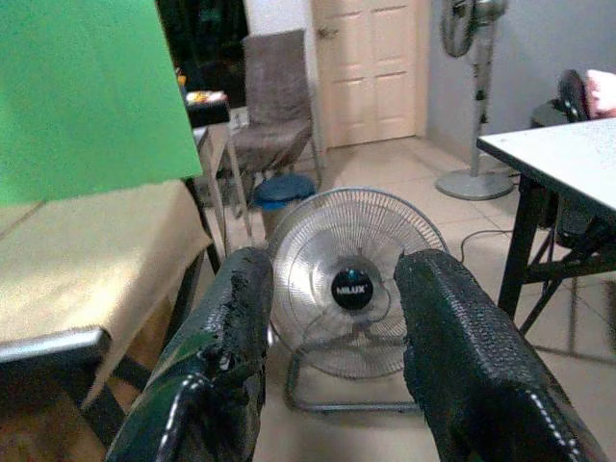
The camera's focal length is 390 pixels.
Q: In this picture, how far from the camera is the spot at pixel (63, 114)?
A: 527 mm
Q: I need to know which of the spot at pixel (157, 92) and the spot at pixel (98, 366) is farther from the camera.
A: the spot at pixel (157, 92)
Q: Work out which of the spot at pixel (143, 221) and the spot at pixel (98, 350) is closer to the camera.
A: the spot at pixel (98, 350)
